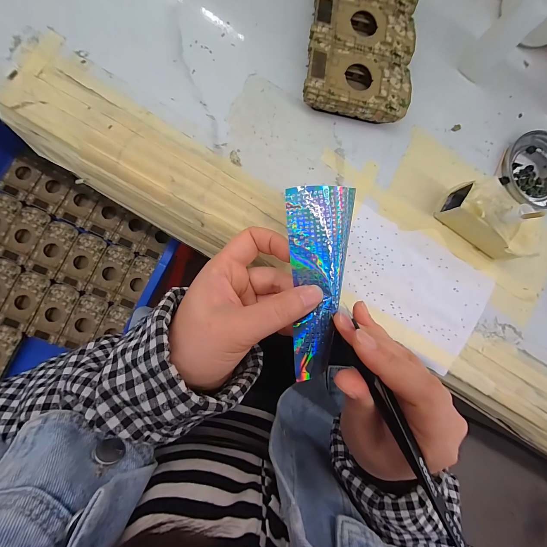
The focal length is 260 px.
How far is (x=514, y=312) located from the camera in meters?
0.26

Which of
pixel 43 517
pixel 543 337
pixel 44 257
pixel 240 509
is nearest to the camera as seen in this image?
pixel 43 517

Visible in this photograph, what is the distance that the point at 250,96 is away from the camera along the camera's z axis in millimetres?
235

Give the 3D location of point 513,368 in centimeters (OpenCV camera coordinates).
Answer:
(23.6, 9.3, 25.4)

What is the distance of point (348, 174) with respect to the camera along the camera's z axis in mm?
243

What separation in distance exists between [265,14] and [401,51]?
131mm

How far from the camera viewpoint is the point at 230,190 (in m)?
0.22

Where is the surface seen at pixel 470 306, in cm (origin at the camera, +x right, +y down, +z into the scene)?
(19.3, 3.2, 25.3)

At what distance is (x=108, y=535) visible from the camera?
0.431 feet

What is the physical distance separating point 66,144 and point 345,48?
248 millimetres

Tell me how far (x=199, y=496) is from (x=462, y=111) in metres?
0.41

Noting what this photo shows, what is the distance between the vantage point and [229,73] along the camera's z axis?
0.764ft

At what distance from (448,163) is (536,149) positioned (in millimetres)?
105

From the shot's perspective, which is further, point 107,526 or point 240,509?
point 240,509

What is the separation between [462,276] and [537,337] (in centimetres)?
10.1

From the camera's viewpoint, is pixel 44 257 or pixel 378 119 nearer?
pixel 378 119

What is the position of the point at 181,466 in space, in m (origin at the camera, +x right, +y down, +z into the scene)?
(-0.066, 0.138, 0.186)

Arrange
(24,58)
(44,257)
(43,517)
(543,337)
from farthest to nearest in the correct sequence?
(44,257)
(543,337)
(24,58)
(43,517)

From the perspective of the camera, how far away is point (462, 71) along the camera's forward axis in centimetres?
26.7

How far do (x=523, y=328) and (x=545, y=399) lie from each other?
0.232 ft

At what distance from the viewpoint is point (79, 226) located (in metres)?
0.46

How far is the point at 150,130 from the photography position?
21.7 cm
